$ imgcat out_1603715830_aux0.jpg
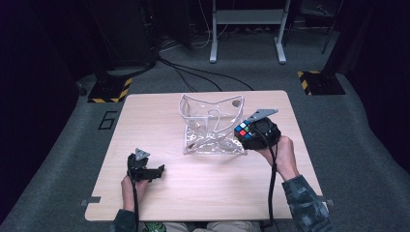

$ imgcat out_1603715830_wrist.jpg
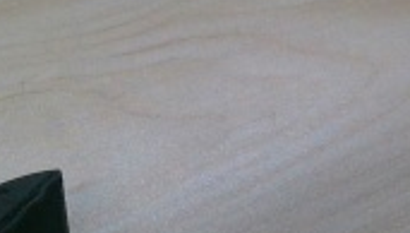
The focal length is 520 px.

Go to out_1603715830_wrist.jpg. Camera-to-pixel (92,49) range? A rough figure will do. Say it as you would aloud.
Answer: One hundred thirty-seven millimetres
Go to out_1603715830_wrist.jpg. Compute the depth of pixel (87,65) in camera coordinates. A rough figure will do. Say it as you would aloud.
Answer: One hundred thirty-four millimetres
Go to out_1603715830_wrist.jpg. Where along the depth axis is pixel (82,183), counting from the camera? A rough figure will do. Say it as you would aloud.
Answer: One hundred eighteen millimetres
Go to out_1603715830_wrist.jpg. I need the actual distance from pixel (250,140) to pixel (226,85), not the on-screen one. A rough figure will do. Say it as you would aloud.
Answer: Sixteen millimetres
